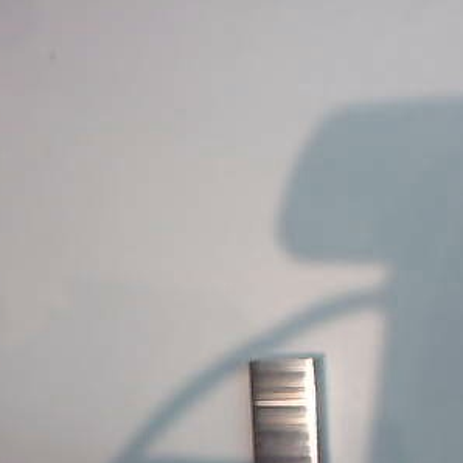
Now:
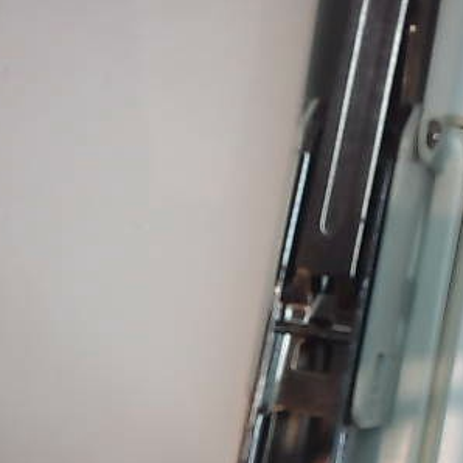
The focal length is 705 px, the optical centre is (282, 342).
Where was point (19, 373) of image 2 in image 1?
out of view
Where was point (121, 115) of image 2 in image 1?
out of view
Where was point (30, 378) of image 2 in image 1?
out of view
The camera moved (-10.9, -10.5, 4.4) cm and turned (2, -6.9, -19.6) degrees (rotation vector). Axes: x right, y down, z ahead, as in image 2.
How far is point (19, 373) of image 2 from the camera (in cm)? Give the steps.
In image 1: out of view, so can't triangulate
Depth ≈ 16.7 cm
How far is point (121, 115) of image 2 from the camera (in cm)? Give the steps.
In image 1: out of view, so can't triangulate
Depth ≈ 16.3 cm
